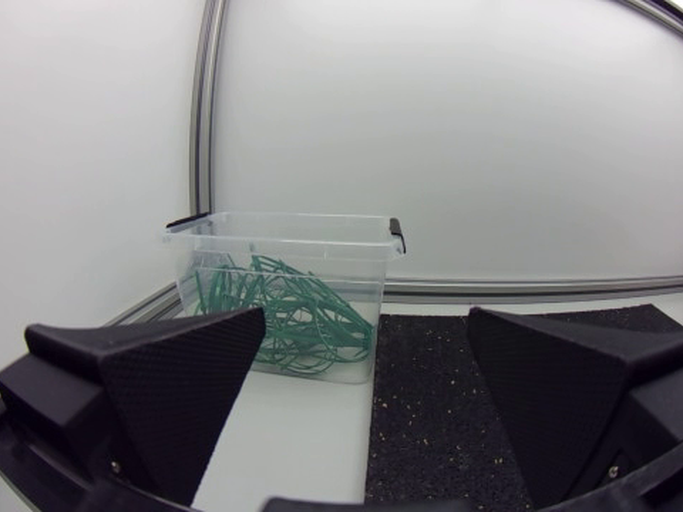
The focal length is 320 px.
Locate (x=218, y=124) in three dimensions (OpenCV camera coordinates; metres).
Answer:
(-0.268, -0.275, 0.614)

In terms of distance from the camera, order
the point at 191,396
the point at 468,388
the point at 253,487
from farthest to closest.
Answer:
the point at 468,388 → the point at 253,487 → the point at 191,396

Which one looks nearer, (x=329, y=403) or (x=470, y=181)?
(x=329, y=403)

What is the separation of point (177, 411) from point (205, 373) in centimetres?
1.4

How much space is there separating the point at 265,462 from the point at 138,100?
53.3cm

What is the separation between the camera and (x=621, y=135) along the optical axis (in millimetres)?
488

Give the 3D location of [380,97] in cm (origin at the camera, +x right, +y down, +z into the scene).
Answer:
(7.2, -30.2, 55.9)

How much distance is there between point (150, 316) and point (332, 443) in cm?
35.2

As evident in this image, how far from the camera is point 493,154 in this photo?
55.6 centimetres

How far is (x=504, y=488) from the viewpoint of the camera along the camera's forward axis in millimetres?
185

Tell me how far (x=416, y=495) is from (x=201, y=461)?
0.205m

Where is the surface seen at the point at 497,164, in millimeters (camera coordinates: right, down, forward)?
(304, -177, 560)

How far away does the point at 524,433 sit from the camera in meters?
0.066

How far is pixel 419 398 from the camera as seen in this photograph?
0.316 metres

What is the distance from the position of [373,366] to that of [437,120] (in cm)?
45.3

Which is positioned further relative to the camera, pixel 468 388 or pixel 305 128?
pixel 305 128

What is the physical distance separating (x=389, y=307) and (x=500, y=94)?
0.471 metres

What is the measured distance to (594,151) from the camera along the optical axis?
20.22 inches

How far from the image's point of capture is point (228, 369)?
3.29 inches

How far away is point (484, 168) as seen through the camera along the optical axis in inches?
22.29

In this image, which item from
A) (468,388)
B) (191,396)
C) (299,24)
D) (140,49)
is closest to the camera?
(191,396)

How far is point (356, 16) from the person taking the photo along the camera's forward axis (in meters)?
0.517

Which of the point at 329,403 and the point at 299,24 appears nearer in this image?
the point at 329,403
